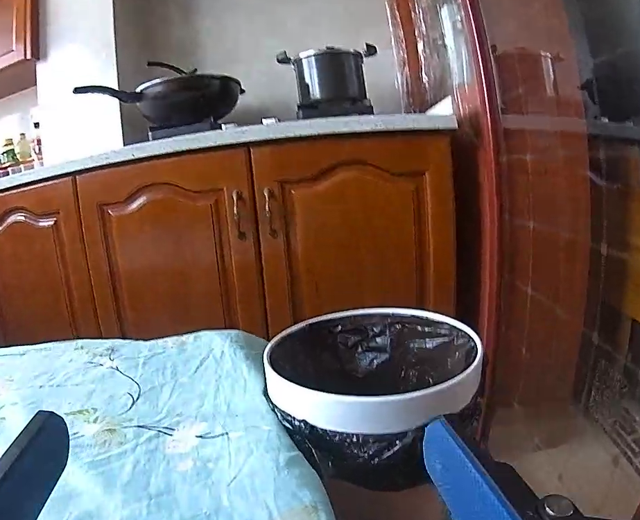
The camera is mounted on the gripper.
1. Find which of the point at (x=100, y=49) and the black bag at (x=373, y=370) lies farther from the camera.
The point at (x=100, y=49) is further.
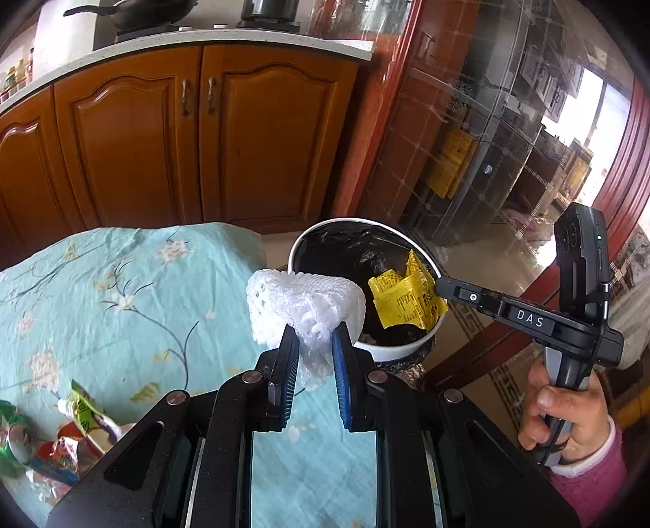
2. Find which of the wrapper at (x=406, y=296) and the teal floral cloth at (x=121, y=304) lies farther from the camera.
The teal floral cloth is further.
